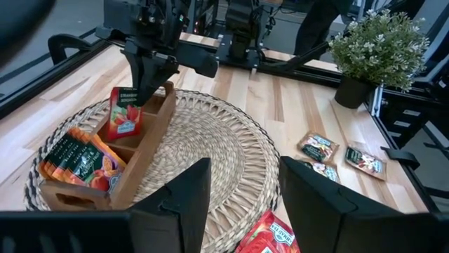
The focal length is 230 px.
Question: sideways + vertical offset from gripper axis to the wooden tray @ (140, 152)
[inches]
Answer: Shift 4.9 inches left and 3.1 inches down.

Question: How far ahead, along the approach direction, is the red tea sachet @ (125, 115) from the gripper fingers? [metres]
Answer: Close to 0.218 metres.

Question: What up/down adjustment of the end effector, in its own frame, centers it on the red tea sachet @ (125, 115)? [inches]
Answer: It's 1.5 inches down in the gripper's frame.

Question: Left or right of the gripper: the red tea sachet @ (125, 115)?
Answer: Left, that's it.

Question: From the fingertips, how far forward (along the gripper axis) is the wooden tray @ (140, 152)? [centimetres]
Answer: Something like 17.8 centimetres.

